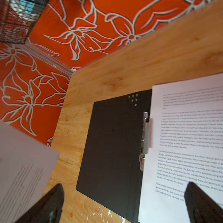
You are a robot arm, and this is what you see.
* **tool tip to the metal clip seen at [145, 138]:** 23.5 centimeters
